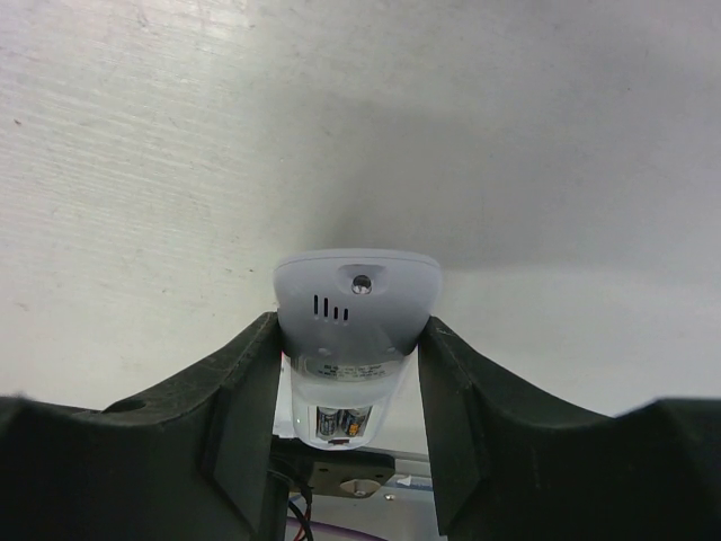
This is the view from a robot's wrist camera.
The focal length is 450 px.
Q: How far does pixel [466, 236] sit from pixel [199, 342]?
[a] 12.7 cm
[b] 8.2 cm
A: a
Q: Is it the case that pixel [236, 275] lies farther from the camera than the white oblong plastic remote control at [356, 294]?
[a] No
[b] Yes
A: b
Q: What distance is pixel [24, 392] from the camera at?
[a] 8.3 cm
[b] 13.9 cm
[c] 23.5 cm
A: c
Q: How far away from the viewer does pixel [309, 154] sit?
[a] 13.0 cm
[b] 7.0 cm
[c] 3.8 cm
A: a
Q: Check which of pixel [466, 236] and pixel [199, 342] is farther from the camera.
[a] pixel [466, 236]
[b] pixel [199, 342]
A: b
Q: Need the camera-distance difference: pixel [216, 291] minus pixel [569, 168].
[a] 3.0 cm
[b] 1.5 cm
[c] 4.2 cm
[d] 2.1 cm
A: c
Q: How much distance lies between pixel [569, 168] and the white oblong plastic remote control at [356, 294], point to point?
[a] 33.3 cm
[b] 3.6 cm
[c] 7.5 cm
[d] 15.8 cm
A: c
